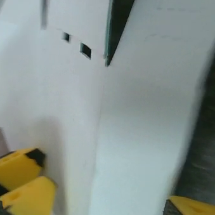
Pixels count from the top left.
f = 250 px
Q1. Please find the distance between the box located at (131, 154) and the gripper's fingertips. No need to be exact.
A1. 6 centimeters

